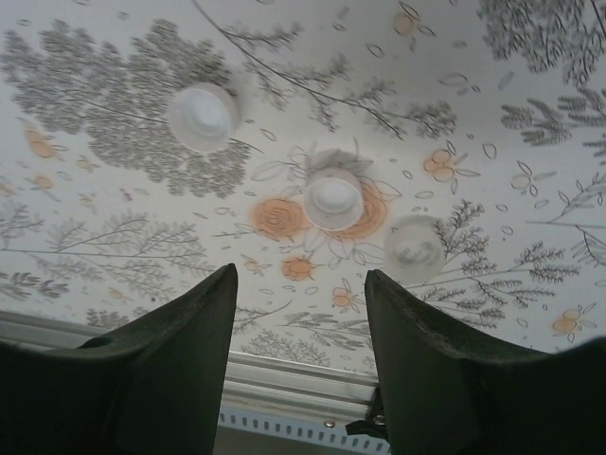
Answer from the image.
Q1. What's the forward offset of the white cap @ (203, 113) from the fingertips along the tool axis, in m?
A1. Around 0.07 m to go.

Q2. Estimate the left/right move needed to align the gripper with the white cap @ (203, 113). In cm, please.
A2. Roughly 5 cm left for the white cap @ (203, 113).

